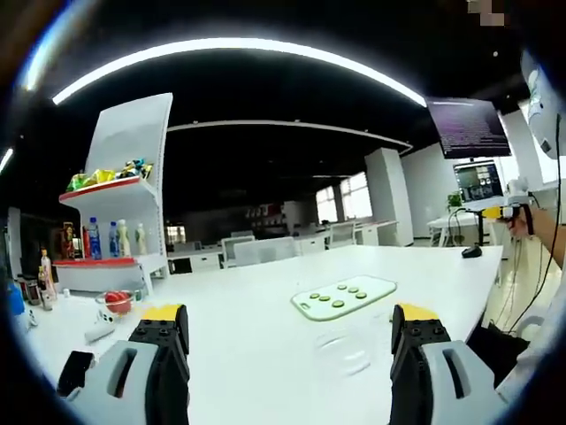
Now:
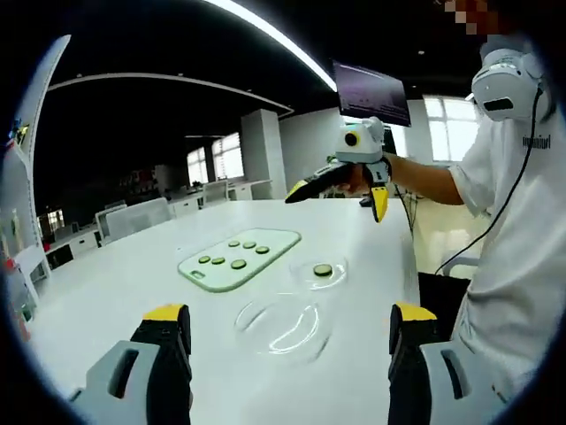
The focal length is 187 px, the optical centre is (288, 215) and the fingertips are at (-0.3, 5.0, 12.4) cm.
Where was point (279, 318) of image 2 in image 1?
[348, 345]
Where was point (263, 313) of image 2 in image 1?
[339, 340]
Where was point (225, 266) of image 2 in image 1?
[327, 303]
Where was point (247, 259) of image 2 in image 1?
[346, 301]
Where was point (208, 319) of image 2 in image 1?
[299, 338]
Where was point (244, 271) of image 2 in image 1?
[340, 309]
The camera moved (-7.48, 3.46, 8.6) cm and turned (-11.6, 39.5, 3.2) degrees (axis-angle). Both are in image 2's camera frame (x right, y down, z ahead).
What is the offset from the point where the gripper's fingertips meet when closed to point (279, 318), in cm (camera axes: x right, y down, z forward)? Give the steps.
Same point in image 1: (348, 345)
Lens distortion: too large to triangulate
Depth by eye ~ 21.2 cm
Right of the camera ~ -1.1 cm
Down from the camera ~ 12.9 cm
From the fingertips = (right, down, depth) - fingertips = (-1.1, 12.9, 21.2) - (-0.3, 5.0, 12.4) = (-0.8, 7.9, 8.8) cm
Between the fingers? no
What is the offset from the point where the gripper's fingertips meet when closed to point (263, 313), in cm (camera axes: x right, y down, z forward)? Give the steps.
Same point in image 1: (339, 340)
Lens distortion: too large to triangulate
Depth by eye ~ 22.3 cm
Right of the camera ~ -3.2 cm
Down from the camera ~ 13.0 cm
From the fingertips = (right, down, depth) - fingertips = (-3.2, 13.0, 22.3) - (-0.3, 5.0, 12.4) = (-2.9, 8.0, 9.9) cm
Between the fingers? no
